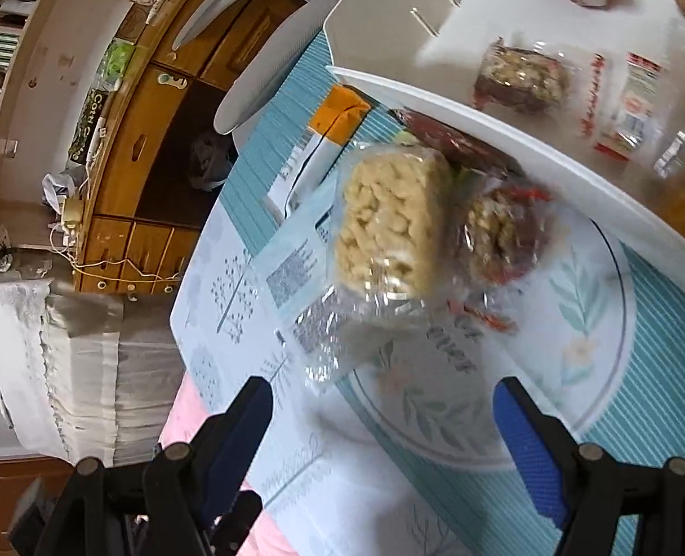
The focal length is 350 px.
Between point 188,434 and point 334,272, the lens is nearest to point 334,272.
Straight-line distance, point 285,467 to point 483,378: 227 mm.
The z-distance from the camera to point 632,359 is 136 mm.
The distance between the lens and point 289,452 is 304 mm.
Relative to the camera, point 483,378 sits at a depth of 194 mm.
